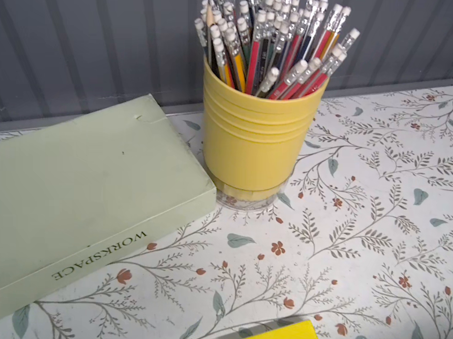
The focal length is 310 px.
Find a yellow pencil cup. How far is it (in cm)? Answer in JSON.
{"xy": [253, 128], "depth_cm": 26.9}
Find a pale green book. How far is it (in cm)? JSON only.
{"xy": [36, 207], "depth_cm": 31.1}
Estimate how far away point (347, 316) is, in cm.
31.4
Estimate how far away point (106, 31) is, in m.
0.403
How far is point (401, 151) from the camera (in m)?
0.456
